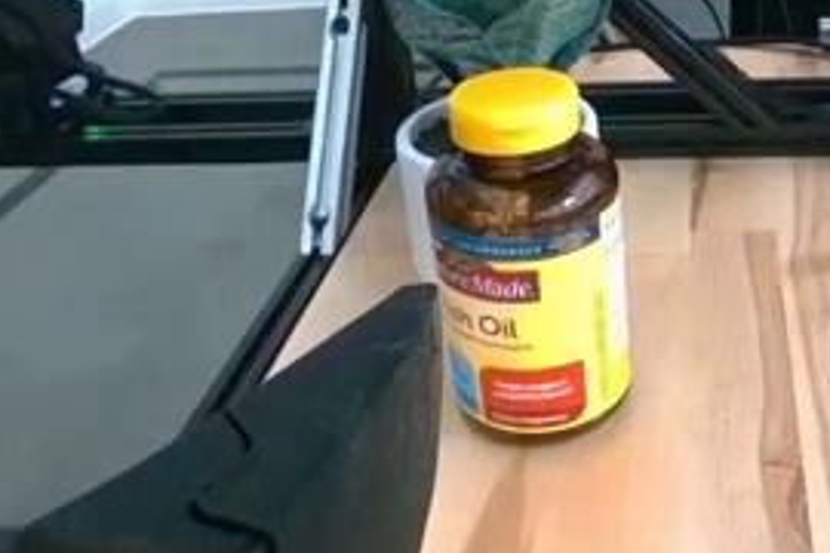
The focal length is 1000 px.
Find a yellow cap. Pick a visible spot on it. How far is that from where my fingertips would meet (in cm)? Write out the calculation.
Where the fingertips would meet: at (656, 323), depth ≈ 10.9 cm
Yellow cap: at (517, 105), depth ≈ 33.7 cm
Forward = object depth − fingertip depth = 33.7 − 10.9 = 22.8 cm
Right of the fingertips ≈ -2.5 cm
Down from the fingertips ≈ -3.5 cm
Total distance = √(forward² + right² + down²) = √(22.8² + (-2.5)² + (-3.5)²) = 23.2 cm
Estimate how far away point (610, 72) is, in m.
0.67
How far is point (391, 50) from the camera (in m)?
0.56
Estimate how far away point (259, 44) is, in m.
3.18
